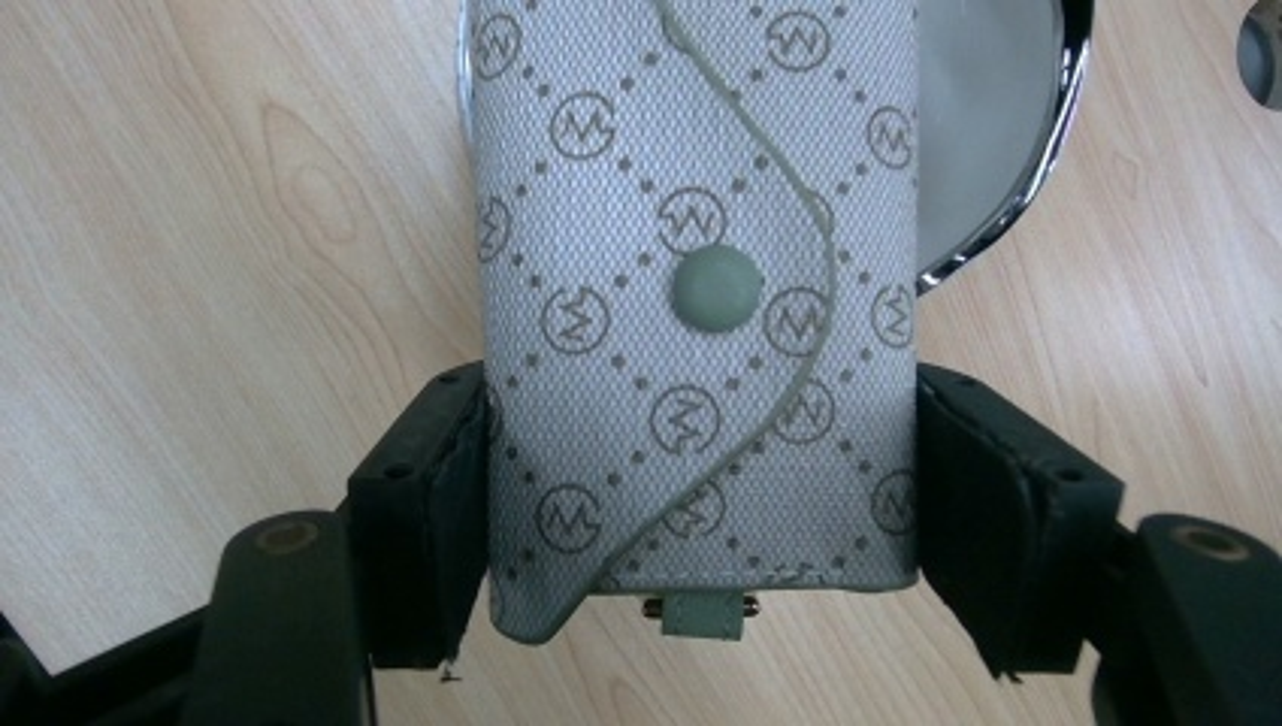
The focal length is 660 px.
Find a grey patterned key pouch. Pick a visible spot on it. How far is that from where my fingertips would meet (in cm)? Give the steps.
Where the fingertips would meet: at (691, 400), depth ≈ 11.2 cm
Grey patterned key pouch: at (690, 128), depth ≈ 8.0 cm
Forward = object depth - fingertip depth = 8.0 - 11.2 = -3.2 cm
Right of the fingertips ≈ -0.3 cm
Down from the fingertips ≈ -3.5 cm
Straight-line distance = √(forward² + right² + down²) = √((-3.2)² + (-0.3)² + (-3.5)²) = 4.8 cm
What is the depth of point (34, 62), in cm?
17.9
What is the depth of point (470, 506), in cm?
8.0
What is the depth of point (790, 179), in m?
0.081
